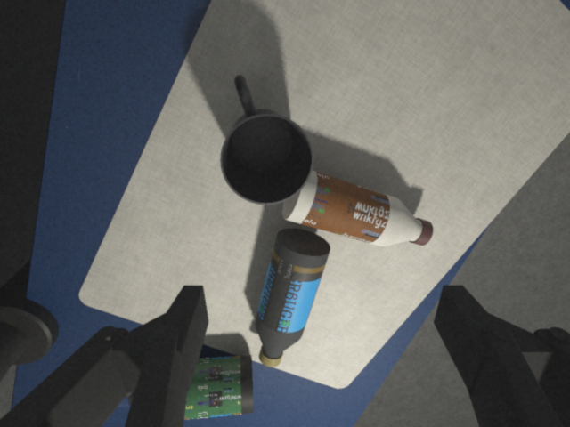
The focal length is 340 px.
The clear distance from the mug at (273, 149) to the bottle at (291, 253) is 6 centimeters.
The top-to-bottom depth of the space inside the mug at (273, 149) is 7 centimeters.
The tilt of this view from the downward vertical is 26 degrees.
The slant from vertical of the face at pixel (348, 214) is 82 degrees.
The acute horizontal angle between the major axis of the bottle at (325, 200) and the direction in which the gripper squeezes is 21 degrees.
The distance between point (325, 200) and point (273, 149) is 8 centimeters.
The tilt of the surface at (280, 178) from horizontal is 85 degrees.
